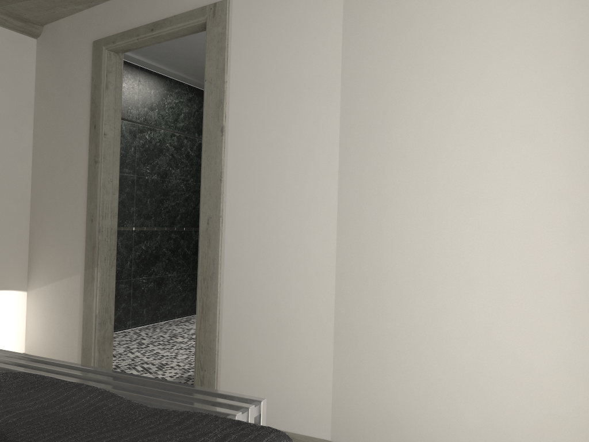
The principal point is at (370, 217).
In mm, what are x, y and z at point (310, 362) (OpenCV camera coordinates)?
(-326, 801, 2766)

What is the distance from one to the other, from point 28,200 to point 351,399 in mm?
3451

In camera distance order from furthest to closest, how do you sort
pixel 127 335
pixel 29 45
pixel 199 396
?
pixel 127 335, pixel 29 45, pixel 199 396

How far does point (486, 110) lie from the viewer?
7.52 ft

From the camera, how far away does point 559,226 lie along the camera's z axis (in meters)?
2.11

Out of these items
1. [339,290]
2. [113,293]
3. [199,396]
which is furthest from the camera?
[113,293]

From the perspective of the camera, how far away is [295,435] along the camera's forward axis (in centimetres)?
276

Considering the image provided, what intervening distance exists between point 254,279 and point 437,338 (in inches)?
45.1

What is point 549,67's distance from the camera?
7.05 ft

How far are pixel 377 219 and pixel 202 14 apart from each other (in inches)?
69.8

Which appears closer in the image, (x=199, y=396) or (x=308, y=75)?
(x=199, y=396)

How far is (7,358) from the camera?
215 cm

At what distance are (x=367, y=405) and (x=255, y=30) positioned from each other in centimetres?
220

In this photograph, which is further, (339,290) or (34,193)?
(34,193)

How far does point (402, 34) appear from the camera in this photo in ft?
8.34

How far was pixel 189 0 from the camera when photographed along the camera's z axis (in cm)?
325

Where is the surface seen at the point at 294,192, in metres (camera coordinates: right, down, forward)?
(-0.42, -0.14, 2.83)

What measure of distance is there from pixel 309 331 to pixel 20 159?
319cm

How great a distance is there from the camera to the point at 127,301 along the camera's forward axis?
528 centimetres

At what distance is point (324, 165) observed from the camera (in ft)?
9.07

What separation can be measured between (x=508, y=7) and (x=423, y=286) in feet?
4.38

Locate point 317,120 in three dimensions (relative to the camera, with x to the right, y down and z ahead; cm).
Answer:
(-29, -54, 279)

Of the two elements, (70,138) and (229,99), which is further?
(70,138)
